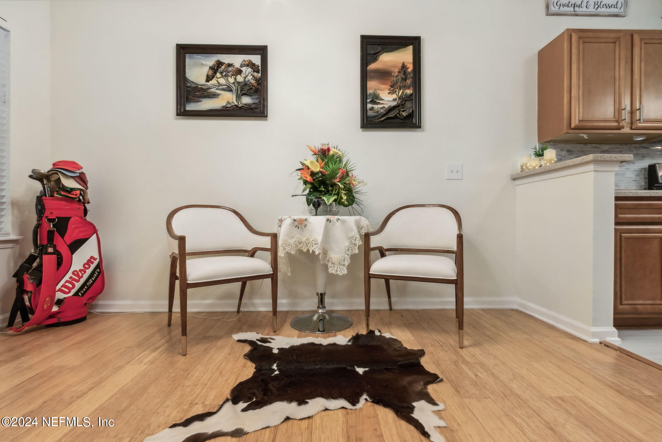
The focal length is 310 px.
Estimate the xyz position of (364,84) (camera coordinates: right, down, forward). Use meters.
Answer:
(0.28, -1.15, 2.57)

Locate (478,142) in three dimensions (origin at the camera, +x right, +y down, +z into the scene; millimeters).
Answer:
(1273, -675, 2631)

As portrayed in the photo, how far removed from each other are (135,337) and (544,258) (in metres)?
2.91

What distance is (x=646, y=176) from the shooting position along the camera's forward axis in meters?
2.67

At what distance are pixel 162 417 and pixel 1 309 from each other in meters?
1.94

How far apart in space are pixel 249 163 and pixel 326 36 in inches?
49.3

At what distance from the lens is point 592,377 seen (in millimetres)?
1416

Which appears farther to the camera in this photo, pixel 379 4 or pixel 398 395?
pixel 379 4

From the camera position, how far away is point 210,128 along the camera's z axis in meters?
2.57

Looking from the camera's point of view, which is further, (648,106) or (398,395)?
(648,106)

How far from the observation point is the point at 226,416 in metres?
1.13

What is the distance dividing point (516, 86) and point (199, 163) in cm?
279

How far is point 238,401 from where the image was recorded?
1.23 meters

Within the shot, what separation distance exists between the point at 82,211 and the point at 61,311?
28.0 inches

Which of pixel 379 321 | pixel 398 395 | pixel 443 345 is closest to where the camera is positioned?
pixel 398 395

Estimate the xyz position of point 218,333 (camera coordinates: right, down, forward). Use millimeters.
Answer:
(-750, 751, 2043)

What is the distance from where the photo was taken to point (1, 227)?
2197 millimetres

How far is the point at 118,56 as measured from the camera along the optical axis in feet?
8.32

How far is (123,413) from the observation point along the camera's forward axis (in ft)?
3.82

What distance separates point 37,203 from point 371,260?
2439 mm

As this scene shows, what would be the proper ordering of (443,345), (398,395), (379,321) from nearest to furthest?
(398,395) → (443,345) → (379,321)

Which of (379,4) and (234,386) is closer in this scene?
(234,386)

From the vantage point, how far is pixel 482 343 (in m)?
1.85
